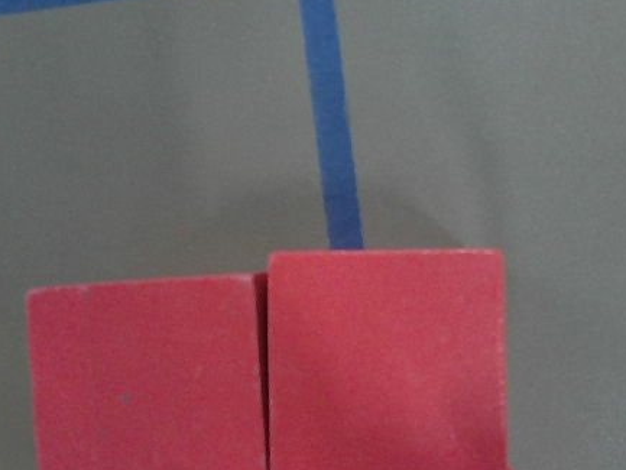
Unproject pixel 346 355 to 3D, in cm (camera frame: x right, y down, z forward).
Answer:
(0.7, 2.6, 14.4)

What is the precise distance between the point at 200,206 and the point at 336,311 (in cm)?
6.8

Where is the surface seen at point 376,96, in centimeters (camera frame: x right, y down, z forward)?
(1.8, -4.0, 19.2)

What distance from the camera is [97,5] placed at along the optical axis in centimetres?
20.0

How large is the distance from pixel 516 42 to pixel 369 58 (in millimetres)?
42

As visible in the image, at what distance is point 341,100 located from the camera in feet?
0.63

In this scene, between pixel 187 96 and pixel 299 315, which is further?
pixel 187 96

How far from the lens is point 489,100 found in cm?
18.9

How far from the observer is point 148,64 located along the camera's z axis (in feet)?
0.65

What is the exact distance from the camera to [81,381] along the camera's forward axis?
0.481ft

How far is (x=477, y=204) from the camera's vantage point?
0.19m

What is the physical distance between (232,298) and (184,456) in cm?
3.5

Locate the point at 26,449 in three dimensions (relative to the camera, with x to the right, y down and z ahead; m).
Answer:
(-0.083, 0.062, 0.199)

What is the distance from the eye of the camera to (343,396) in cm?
14.3

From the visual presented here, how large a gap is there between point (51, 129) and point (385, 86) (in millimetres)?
97

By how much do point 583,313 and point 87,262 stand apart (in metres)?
0.14

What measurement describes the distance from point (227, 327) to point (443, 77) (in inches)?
3.79

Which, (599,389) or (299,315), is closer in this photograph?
(299,315)

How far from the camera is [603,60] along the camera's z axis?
186 mm

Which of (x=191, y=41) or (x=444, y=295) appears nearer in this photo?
(x=444, y=295)

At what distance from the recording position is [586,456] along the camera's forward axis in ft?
0.60
